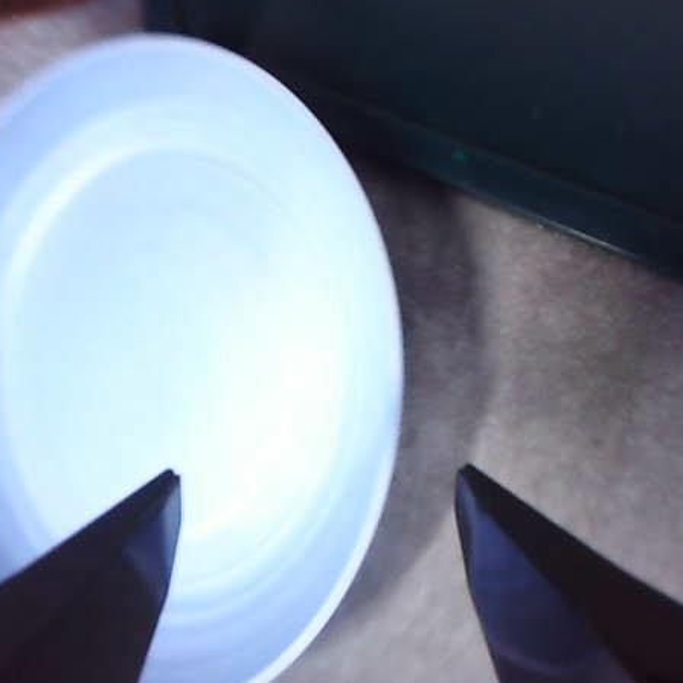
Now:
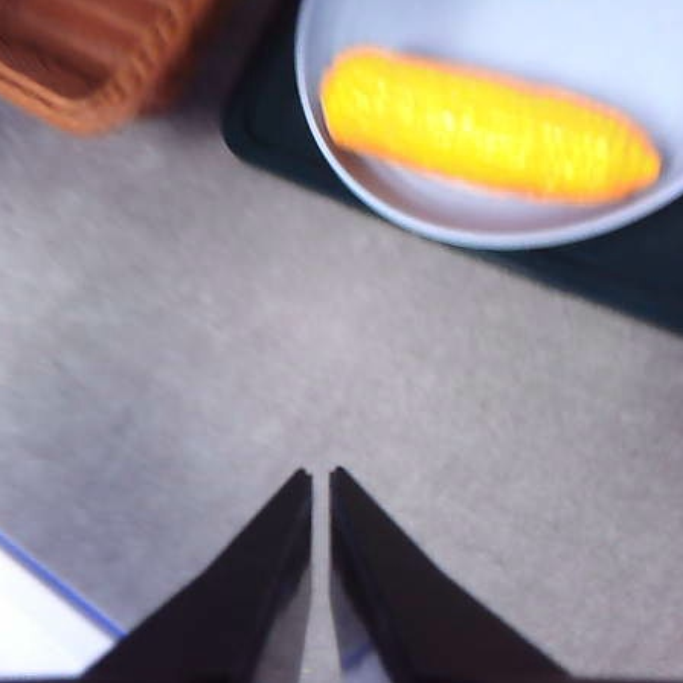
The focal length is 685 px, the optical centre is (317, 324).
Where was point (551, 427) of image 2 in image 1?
[657, 535]
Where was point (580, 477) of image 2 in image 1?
out of view
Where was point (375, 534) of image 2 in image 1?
on the gripper
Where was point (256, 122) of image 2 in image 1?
[194, 8]
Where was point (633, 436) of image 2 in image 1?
out of view
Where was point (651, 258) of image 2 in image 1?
out of view
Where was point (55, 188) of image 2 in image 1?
out of view
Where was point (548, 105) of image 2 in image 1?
out of view
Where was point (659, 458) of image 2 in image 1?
out of view
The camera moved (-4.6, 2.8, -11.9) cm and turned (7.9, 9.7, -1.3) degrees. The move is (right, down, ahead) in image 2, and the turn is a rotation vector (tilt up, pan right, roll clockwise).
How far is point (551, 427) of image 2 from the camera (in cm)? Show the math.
Same point in image 1: (657, 535)
Lens distortion: small
Corrected for the turn = (657, 535) rotated by (-7.9, -9.7, 1.3) degrees = (530, 632)
Shift in y = 632 - 427 = 205 px
Pixels from centre = 632 - 324 = 308 px
Depth = (focal length × move down - pixels from centre × move ahead) / shift = (685 × 2.8 - 308 × (-11.9)) / 205 = (1918 - (-3665.2)) / 205 = 5583.2 / 205 = 27.2 cm
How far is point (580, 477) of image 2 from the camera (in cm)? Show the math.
Same point in image 1: out of view, so can't triangulate
Depth by eye ≈ 26.8 cm
